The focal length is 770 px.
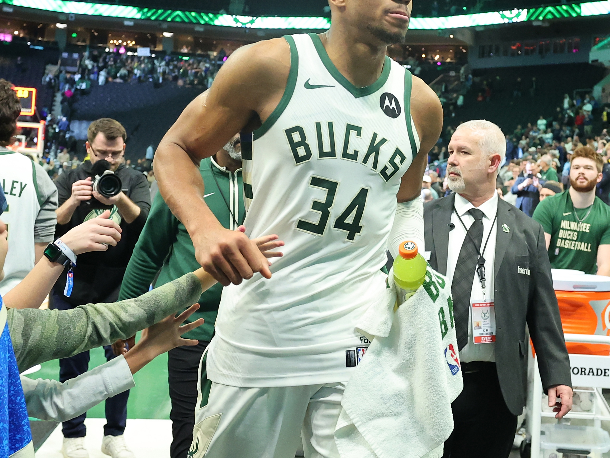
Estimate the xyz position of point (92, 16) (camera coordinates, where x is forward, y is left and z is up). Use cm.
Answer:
(3685, 1016, 1019)

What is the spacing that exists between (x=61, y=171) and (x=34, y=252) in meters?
2.65

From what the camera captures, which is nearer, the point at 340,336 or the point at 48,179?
the point at 340,336

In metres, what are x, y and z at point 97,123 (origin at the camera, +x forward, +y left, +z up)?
(4.53, 1.22, 0.62)

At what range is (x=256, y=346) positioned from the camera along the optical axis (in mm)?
2157

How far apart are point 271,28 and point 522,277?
35.7 m

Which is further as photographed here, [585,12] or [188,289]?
[585,12]

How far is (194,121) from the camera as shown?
228cm

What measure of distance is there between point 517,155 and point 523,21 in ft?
38.8

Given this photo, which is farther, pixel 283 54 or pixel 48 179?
pixel 48 179

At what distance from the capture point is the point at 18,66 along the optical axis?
33.9 metres

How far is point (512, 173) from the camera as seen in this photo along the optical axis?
14.7 m

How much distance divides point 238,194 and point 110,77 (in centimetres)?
3255

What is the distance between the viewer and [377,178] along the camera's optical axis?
2.26 m

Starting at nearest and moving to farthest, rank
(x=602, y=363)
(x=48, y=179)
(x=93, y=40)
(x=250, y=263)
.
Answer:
(x=250, y=263) → (x=48, y=179) → (x=602, y=363) → (x=93, y=40)

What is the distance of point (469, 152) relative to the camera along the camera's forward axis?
3.35 meters

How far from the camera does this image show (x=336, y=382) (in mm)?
2144

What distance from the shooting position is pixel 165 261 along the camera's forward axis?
3.50m

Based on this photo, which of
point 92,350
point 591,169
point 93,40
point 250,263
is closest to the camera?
point 250,263

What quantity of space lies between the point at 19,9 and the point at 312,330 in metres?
38.6

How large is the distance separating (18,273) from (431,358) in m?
1.93

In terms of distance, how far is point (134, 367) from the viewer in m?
2.04

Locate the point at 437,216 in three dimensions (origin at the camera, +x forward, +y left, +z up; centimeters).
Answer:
(343, -59, 6)
